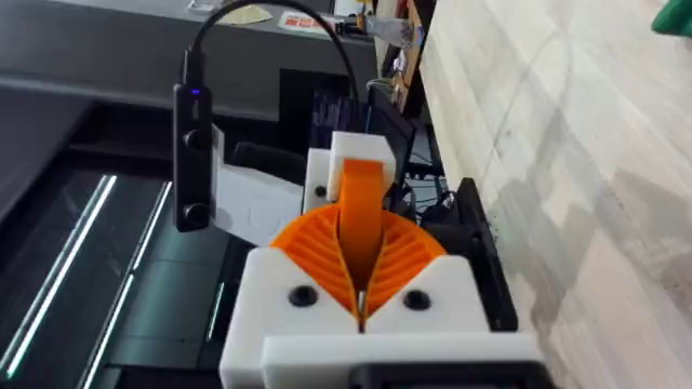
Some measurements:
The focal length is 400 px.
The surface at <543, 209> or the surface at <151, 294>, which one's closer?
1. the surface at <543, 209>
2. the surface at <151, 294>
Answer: 1
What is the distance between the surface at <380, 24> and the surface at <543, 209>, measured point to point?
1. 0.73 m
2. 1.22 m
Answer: 2
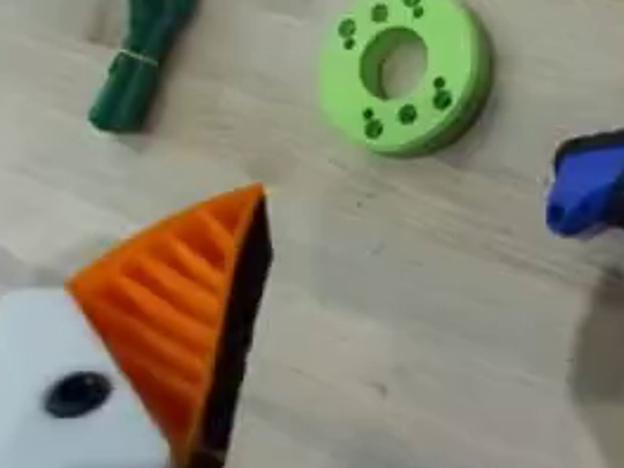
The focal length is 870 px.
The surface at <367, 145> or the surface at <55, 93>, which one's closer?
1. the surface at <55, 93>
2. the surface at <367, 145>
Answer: 2
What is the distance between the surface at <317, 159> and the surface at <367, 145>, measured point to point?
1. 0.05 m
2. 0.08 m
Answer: 1
